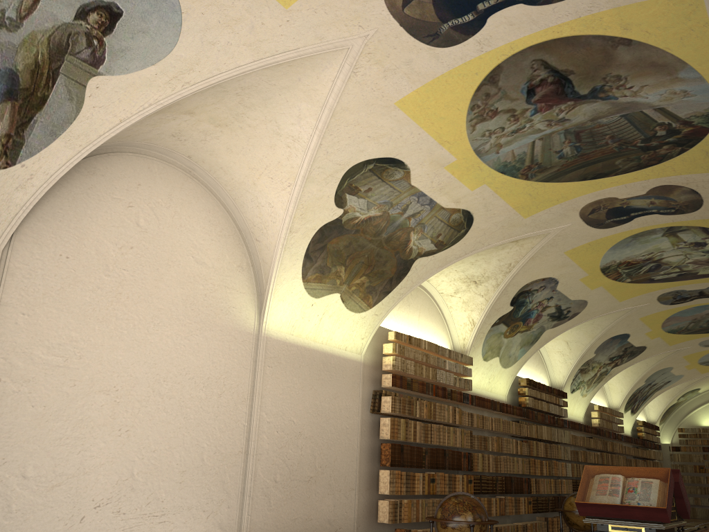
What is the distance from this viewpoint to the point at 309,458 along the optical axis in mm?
11827

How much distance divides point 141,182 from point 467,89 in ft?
17.4

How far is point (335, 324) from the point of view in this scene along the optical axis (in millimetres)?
12848

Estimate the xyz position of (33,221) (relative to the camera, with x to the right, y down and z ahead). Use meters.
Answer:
(-4.32, -0.77, 8.26)

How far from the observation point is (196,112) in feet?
30.0

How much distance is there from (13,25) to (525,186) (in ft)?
30.0

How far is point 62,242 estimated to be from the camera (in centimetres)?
855

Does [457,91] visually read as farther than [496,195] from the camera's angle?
No

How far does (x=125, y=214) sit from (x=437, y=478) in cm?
939

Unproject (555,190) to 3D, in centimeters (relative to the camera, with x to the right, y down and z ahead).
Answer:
(413, -181, 1262)

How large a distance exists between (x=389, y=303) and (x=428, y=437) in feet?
11.1

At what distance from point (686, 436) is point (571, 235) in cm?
2644

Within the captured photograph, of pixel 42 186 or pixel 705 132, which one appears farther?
pixel 705 132

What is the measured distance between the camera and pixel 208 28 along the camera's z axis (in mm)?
7641

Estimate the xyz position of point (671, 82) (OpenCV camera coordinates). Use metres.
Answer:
(4.64, -2.87, 8.98)

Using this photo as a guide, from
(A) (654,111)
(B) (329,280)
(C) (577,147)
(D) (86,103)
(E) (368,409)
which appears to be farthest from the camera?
(E) (368,409)

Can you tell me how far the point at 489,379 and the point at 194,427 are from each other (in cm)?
1099

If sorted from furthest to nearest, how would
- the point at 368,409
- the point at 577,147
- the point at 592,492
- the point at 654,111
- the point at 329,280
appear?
the point at 368,409 → the point at 329,280 → the point at 577,147 → the point at 654,111 → the point at 592,492

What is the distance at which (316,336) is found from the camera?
12.5 metres

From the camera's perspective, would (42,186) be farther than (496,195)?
No

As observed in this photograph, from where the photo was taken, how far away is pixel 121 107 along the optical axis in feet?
26.2

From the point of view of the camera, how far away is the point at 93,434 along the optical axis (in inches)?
335

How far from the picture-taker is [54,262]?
8413 mm
